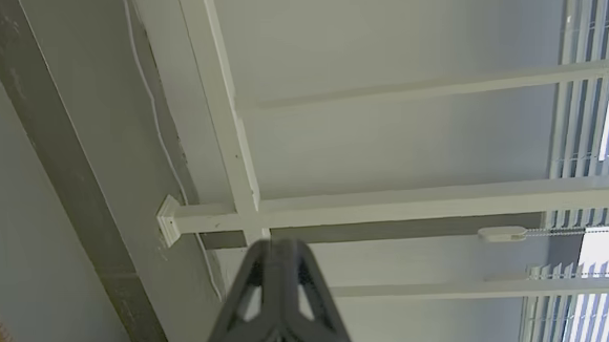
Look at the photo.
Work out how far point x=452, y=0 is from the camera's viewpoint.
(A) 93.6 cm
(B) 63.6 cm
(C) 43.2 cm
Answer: A
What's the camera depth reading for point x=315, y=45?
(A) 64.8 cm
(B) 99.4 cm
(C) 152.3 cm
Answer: B
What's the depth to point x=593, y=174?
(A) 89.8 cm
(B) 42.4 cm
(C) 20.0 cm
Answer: A
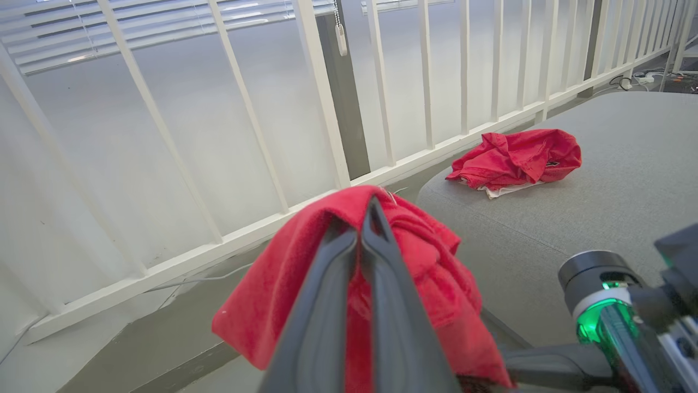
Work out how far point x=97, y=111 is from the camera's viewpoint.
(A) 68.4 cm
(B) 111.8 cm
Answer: A
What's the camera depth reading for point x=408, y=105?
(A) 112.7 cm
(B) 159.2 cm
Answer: A
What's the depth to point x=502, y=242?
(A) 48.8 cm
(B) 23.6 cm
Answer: A
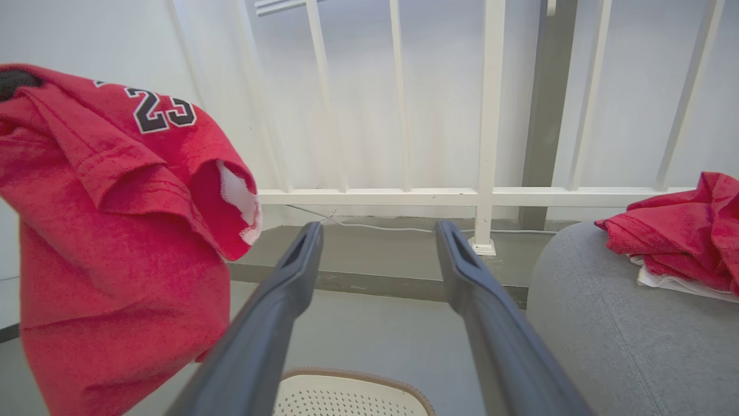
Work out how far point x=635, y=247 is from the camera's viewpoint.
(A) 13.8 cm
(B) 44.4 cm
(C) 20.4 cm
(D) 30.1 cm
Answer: D
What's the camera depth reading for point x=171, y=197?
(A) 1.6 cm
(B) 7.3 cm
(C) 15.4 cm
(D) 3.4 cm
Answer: C
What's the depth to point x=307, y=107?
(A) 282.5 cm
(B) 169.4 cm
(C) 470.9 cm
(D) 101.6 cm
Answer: D
